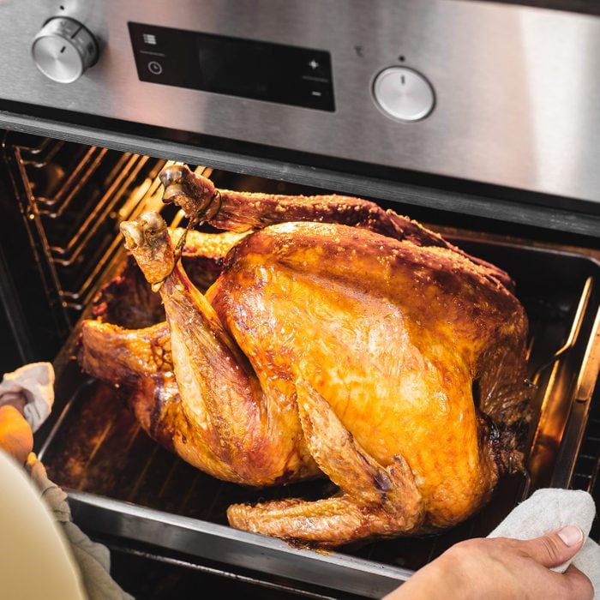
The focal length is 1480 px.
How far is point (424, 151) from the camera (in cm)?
95.7
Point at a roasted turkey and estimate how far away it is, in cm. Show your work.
Position in the image: (324, 362)
Opposite edges: (129, 249), (523, 437)
Span in pixels = √((523 - 129)² + (437 - 249)²) = 437 px
Physical span ≈ 33.5 cm
Depth = focal length × physical span / span in pixels = 1480 × 33.5 / 437 = 113.5 cm
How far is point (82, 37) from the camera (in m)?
0.96
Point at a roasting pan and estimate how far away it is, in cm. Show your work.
Position in the image: (197, 500)
Opposite edges: (77, 521), (596, 375)
Span in pixels = √((596 - 77)² + (521 - 375)²) = 539 px
Physical span ≈ 45.2 cm
Depth = focal length × physical span / span in pixels = 1480 × 45.2 / 539 = 124.1 cm
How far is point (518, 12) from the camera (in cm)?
86.5
